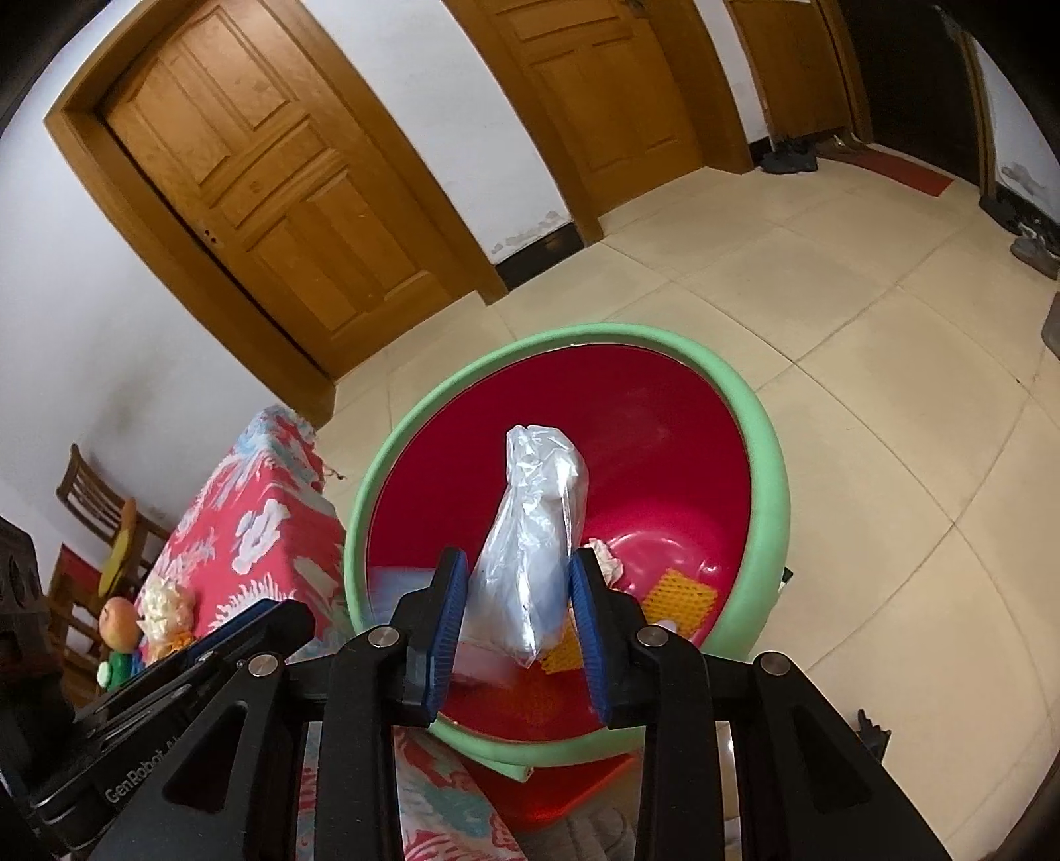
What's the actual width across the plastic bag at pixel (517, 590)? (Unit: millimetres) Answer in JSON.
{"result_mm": 25}
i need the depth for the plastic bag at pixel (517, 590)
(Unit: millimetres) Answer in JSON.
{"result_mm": 113}
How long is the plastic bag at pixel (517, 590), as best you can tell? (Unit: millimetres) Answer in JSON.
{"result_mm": 71}
